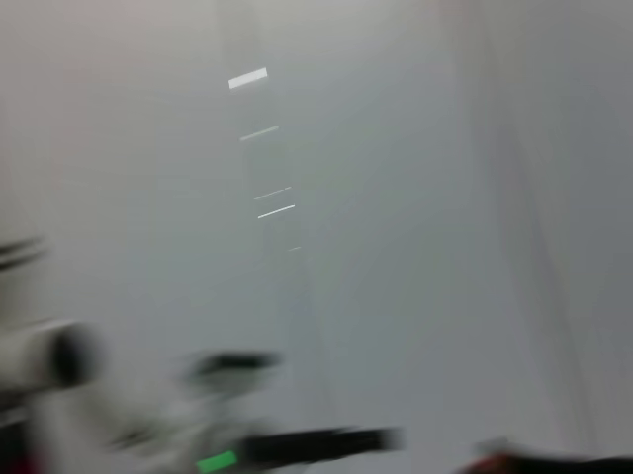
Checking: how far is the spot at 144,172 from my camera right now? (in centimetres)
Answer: approximately 91.3cm
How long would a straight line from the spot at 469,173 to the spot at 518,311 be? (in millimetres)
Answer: approximately 232mm
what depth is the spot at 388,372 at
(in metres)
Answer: approximately 0.916m
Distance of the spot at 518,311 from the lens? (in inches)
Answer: approximately 37.2in
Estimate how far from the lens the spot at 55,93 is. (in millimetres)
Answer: approximately 910mm
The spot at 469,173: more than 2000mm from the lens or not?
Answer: no
